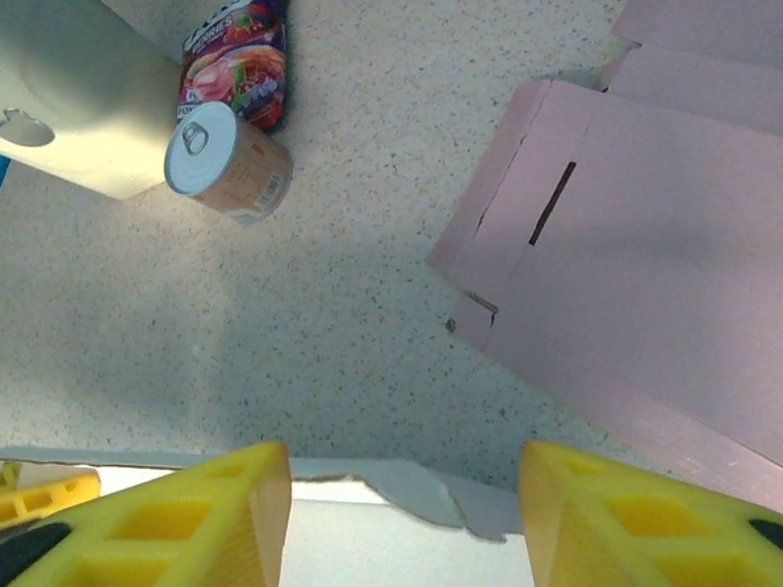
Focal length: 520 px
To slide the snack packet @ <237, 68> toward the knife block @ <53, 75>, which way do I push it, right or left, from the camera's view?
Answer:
Left.
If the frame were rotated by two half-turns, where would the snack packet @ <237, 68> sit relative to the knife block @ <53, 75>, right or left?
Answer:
Right.
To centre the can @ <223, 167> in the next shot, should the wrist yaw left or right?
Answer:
Left.
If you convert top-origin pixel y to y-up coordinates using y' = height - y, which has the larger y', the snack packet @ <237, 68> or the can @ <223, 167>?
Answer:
The snack packet.
